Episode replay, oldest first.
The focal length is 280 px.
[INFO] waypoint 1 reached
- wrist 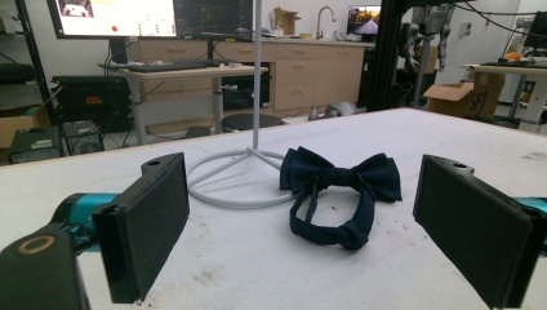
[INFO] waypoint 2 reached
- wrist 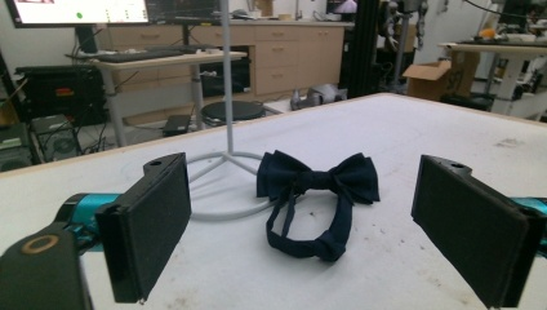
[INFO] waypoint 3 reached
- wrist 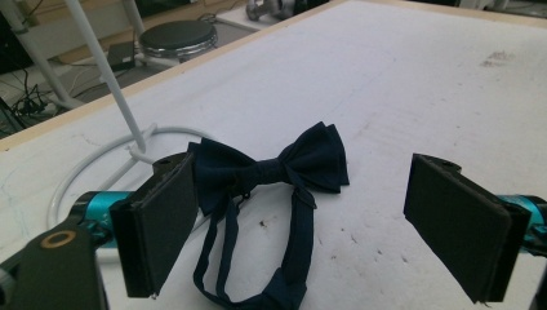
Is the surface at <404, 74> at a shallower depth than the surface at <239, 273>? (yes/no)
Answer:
no
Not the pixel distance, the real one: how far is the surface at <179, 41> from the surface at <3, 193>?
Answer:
3.2 ft
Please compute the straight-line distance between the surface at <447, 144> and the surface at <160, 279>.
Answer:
0.8 ft
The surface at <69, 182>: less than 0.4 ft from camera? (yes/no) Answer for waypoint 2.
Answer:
no
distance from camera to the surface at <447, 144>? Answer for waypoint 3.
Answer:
0.8 ft
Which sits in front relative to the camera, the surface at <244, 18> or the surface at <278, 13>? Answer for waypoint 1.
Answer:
the surface at <244, 18>
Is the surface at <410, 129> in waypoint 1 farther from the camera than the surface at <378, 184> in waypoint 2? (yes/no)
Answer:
yes
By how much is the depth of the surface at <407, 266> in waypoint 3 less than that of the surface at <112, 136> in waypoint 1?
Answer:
7.5 ft
